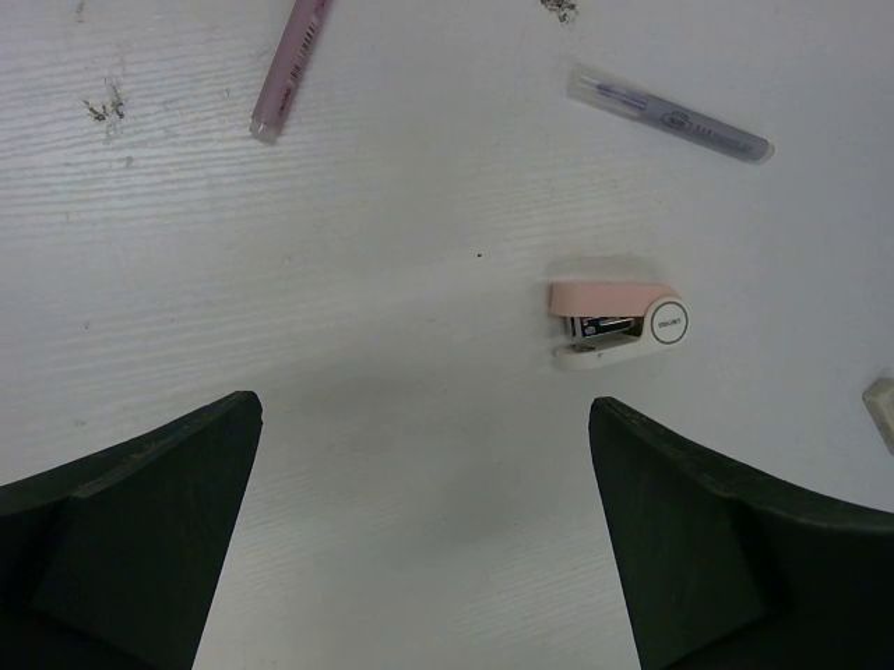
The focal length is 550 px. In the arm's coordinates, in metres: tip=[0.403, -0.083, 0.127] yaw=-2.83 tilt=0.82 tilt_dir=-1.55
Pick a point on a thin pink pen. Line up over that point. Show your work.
Thin pink pen: pixel (302, 28)
Where the gripper would land: (362, 355)
Offset right in the picture ≈ -0.025 m
Offset up in the picture ≈ 0.135 m
Picture right, in the arm's axes = (cos(yaw), sin(yaw)) = (cos(-2.83), sin(-2.83)) = (-0.952, -0.307)
Picture up, in the arm's axes = (-sin(yaw), cos(yaw)) = (0.307, -0.952)
Move = offset right * picture right + offset up * picture up = -0.025 * (-0.952, -0.307) + 0.135 * (0.307, -0.952) = (0.065, -0.121) m
Goal = tip + move = (0.403, -0.083) + (0.065, -0.121) = (0.468, -0.204) m
Length of the move = sqrt(0.065^2 + (-0.121)^2) = 0.137 m
Lined up already (within 0.02 m)? 0.137 >= 0.02, so no
